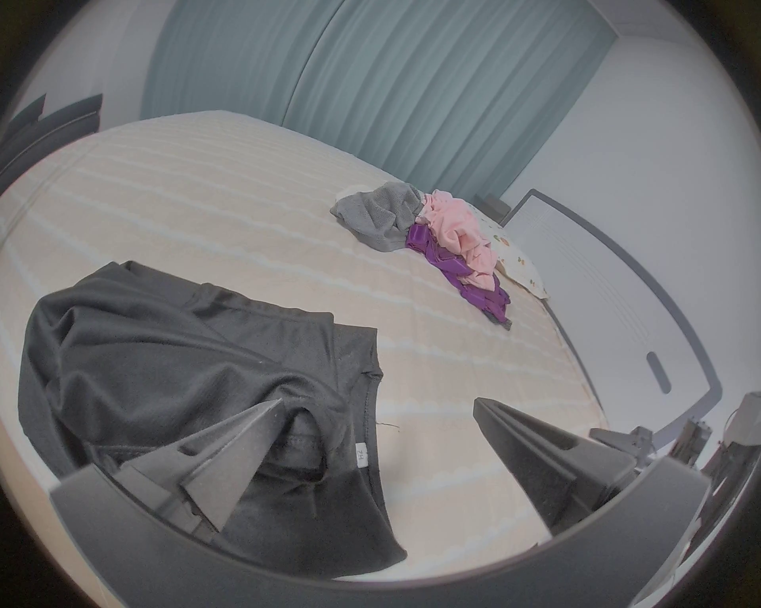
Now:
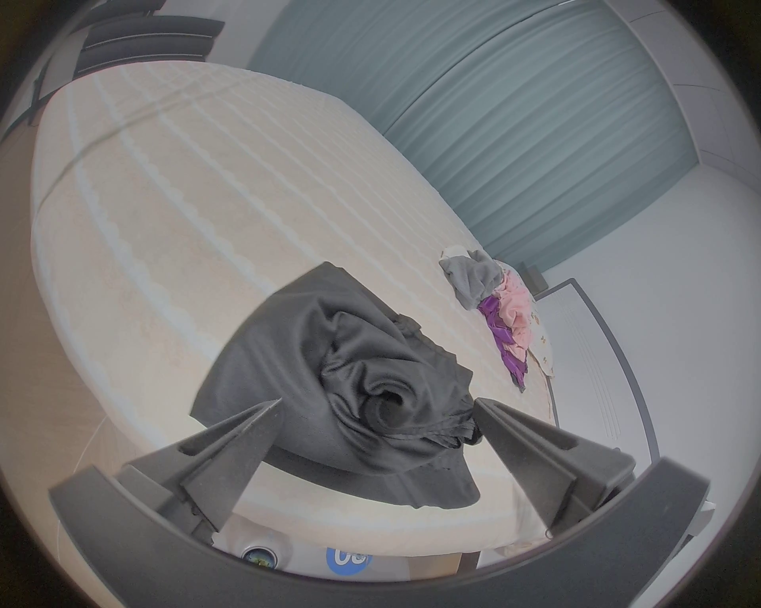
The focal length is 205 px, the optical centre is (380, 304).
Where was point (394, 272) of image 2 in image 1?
[226, 238]
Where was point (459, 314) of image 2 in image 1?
[363, 259]
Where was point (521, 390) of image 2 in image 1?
[506, 326]
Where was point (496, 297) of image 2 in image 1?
[423, 223]
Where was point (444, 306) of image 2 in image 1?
[327, 254]
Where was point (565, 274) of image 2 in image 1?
[523, 189]
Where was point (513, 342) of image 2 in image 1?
[470, 271]
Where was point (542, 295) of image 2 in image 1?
[508, 219]
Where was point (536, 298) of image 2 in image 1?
[503, 223]
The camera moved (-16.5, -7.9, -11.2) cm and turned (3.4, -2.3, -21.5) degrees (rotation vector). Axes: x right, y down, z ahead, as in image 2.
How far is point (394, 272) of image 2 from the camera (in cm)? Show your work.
In image 1: (226, 238)
Lens distortion: too large to triangulate
Depth by eye ~ 33.5 cm
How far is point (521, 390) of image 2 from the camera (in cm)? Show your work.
In image 1: (506, 326)
Lens distortion: too large to triangulate
Depth by eye ~ 52.0 cm
